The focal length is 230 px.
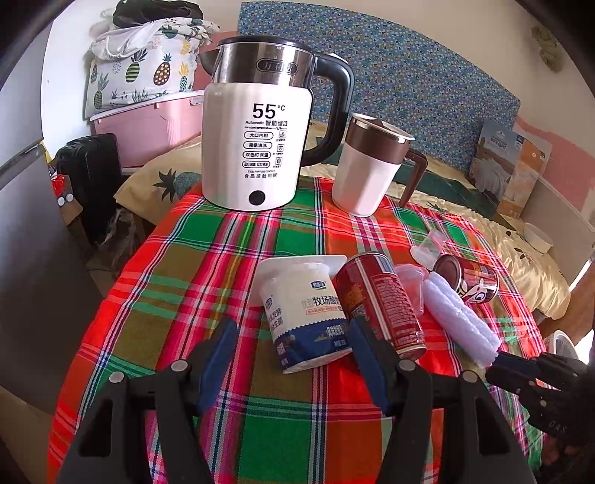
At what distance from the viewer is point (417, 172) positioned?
0.273 m

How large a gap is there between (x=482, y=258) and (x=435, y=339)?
0.255 meters

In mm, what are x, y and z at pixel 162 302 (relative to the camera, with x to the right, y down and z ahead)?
(-108, 34, 163)

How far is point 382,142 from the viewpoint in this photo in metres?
0.237

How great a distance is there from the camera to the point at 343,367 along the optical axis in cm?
15.3

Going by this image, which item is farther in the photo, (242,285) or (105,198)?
(105,198)

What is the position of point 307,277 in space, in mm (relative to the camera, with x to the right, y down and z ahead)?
(8, 10, 140)

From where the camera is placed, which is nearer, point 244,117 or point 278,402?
point 278,402

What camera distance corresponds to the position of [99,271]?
2.063 ft

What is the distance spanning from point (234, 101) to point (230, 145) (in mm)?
52

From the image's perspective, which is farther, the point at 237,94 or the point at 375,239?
the point at 375,239

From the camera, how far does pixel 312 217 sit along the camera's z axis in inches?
11.34

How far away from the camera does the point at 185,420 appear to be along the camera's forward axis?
4.8cm

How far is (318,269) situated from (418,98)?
1483 mm

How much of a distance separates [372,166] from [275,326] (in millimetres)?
232

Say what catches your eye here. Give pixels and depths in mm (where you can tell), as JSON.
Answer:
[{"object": "clear plastic cup", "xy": [409, 279]}, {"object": "white kettle", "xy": [257, 149], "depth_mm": 231}, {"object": "brown-lidded white mug", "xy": [368, 171], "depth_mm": 267}, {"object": "grey fridge", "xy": [26, 261]}, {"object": "plaid tablecloth", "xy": [208, 261], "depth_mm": 206}, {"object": "red can", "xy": [379, 302], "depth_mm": 146}]

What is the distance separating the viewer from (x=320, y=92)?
1.072 meters

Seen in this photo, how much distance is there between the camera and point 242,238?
9.33 inches
